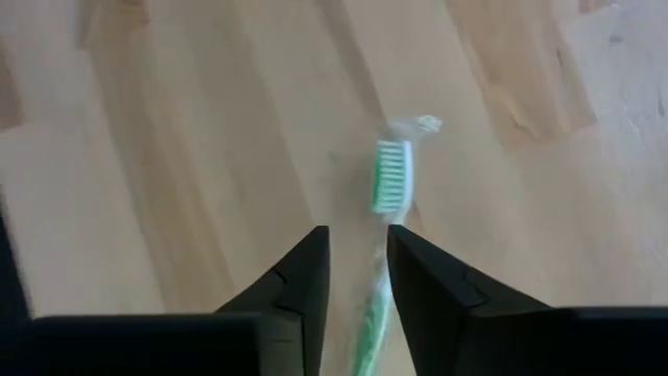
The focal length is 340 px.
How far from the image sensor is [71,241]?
160 millimetres

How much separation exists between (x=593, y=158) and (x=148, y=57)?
0.208 metres

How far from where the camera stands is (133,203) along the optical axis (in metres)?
0.158

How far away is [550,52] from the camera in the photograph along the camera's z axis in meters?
0.149

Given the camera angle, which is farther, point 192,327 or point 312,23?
point 312,23

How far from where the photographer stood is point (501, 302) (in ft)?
0.198

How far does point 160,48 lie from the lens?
159 millimetres

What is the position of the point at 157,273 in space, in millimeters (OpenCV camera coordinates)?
(-82, 41, 157)

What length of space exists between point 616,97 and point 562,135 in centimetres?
2.9

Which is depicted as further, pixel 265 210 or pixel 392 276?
pixel 265 210

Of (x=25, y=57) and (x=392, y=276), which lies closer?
(x=392, y=276)

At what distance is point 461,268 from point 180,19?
6.42 inches

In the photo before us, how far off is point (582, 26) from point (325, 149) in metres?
0.127

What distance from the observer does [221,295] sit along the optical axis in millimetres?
155

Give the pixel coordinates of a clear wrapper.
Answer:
(391, 179)

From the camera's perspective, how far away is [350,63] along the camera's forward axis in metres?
0.154

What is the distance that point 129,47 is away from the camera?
0.525ft

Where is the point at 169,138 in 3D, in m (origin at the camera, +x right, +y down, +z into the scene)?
(-0.076, -0.022, 0.158)
